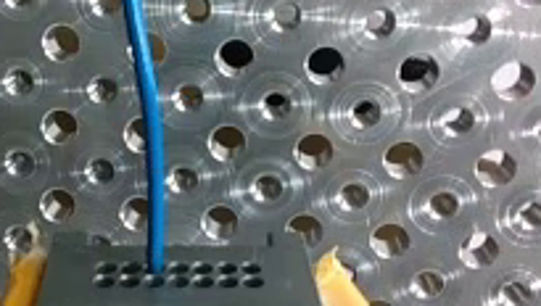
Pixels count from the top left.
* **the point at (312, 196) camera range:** 189 millimetres.
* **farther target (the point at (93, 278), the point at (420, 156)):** The point at (420, 156).
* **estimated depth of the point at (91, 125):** 183 millimetres.
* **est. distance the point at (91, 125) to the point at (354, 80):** 61 millimetres.
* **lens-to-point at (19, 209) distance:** 189 millimetres.
